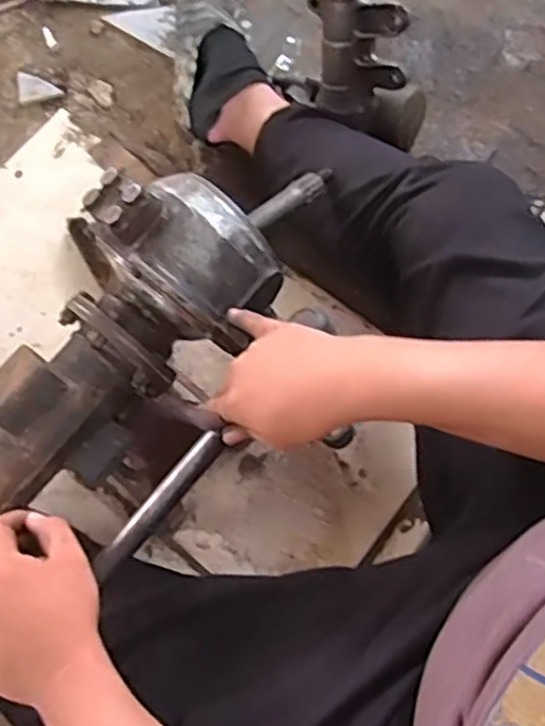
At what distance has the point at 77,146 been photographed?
3.543 ft

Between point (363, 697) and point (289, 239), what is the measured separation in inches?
25.38

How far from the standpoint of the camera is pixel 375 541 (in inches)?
34.73

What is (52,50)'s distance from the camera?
3.717 ft

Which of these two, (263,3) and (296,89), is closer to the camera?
(296,89)

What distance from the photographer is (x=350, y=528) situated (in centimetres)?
88.7

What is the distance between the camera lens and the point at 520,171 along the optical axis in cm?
97.5

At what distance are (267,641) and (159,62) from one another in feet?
2.961

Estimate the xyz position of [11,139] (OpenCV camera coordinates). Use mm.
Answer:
(-406, -348, 1099)

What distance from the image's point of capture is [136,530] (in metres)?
0.572

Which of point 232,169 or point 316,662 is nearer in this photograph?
point 316,662

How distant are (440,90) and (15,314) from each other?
0.703 metres

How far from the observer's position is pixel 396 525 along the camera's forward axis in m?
0.888

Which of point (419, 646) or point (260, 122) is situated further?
point (260, 122)

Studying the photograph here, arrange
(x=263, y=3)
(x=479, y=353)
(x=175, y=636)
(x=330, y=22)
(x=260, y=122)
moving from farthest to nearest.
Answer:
(x=263, y=3) > (x=260, y=122) > (x=330, y=22) > (x=175, y=636) > (x=479, y=353)

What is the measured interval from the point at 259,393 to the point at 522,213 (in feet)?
1.089

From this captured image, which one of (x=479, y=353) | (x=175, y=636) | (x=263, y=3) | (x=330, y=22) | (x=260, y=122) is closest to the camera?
(x=479, y=353)

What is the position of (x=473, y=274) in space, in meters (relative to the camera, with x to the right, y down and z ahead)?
(0.182, -0.080, 0.628)

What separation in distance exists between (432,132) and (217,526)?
0.640 m

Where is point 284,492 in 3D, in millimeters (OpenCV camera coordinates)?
(15, 167, 913)

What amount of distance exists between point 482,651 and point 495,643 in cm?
1.3

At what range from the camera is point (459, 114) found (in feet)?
3.339

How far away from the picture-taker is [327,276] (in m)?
0.977
